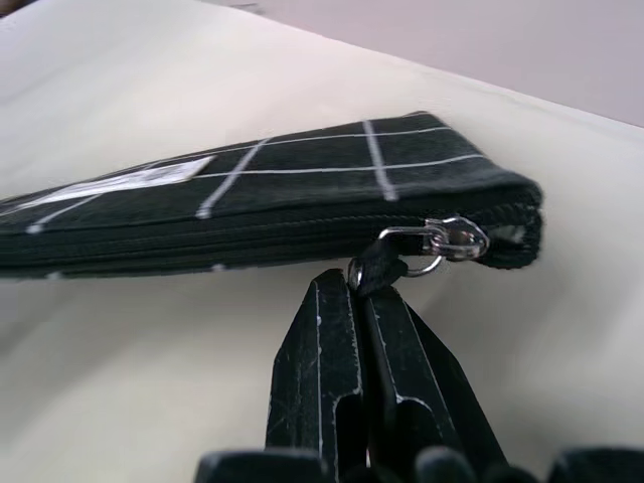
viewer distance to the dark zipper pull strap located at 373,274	7.8 cm
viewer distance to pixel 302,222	8.6 cm
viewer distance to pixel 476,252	8.1 cm
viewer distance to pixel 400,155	11.6 cm
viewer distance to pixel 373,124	15.5 cm
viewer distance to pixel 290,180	10.5 cm
